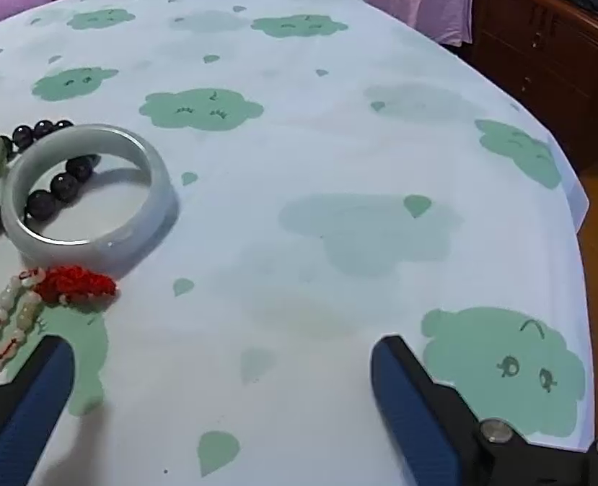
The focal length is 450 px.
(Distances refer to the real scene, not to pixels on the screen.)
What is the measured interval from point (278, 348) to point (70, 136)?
131mm

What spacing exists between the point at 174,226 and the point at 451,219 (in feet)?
0.356

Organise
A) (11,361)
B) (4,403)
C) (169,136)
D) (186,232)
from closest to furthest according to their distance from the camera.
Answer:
1. (4,403)
2. (11,361)
3. (186,232)
4. (169,136)

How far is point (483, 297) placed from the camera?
0.139 metres

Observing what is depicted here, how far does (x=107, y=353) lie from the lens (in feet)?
0.427

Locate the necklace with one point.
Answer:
[29,308]

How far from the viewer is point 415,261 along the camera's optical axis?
0.151 metres

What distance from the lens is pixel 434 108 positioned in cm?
21.9

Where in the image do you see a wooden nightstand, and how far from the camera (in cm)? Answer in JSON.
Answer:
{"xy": [563, 48], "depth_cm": 99.2}

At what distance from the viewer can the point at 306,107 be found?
22.4 centimetres

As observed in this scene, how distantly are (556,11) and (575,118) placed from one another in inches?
11.79

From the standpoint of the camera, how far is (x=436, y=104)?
222 mm

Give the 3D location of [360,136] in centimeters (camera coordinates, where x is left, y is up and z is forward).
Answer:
(-3.0, 4.9, 20.5)

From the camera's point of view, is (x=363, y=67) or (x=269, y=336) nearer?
(x=269, y=336)

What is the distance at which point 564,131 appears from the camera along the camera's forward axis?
111.5 cm

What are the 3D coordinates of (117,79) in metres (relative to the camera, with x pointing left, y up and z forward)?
(0.114, 0.106, 0.253)

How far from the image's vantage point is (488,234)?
0.159 metres

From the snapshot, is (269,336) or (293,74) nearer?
(269,336)

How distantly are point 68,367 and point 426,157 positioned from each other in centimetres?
16.4
